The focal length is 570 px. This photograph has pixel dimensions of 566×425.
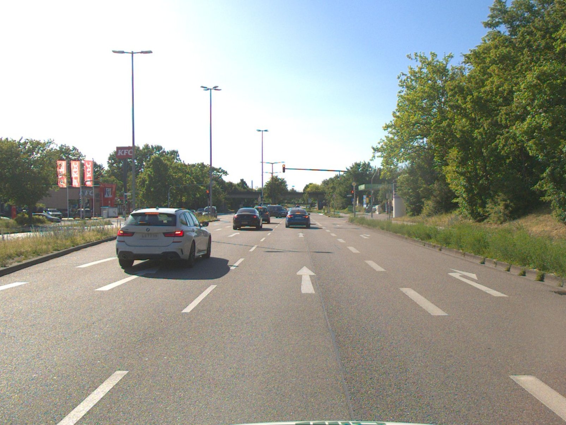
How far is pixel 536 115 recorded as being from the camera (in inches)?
810

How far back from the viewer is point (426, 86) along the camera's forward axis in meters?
47.2

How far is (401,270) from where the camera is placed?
14.3m

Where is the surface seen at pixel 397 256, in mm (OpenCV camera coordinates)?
(3710, 1368, 18315)

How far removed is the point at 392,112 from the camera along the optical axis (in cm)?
5253

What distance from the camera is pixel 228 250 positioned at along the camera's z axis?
2016cm

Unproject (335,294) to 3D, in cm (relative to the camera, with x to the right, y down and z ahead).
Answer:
(93, 138, 1003)

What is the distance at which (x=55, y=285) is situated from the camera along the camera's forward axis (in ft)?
36.1

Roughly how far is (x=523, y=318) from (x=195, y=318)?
15.2 feet

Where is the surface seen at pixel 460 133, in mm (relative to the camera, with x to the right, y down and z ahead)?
(10201, -4317, 32417)

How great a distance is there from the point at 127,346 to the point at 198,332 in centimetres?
88

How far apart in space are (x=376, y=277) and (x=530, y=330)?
5551 mm

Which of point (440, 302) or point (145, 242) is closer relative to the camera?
point (440, 302)

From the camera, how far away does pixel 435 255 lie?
62.0ft

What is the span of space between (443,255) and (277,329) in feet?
41.9

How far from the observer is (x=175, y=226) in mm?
13598

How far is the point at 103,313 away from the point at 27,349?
194 cm

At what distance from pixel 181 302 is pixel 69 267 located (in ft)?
21.3

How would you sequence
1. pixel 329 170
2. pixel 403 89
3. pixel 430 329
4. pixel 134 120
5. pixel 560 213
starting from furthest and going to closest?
pixel 329 170, pixel 403 89, pixel 134 120, pixel 560 213, pixel 430 329

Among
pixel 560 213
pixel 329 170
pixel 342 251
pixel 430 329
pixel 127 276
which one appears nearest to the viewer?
pixel 430 329

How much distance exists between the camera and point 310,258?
17472 millimetres

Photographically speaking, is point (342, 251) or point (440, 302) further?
point (342, 251)

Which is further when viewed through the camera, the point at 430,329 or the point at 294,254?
the point at 294,254
